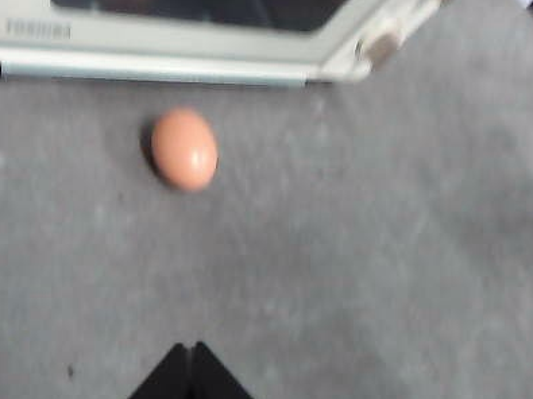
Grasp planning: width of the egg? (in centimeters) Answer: 4.4 cm
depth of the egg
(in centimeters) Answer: 41.0 cm
